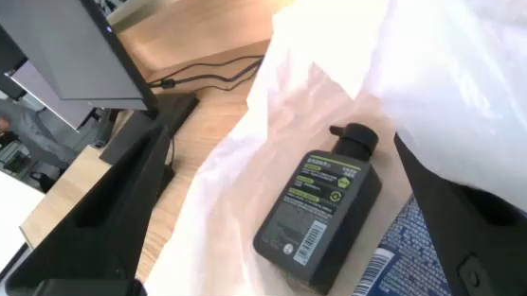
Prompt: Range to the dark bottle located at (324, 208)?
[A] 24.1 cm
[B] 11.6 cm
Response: A

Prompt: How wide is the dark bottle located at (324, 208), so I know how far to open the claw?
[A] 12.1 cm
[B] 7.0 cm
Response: B

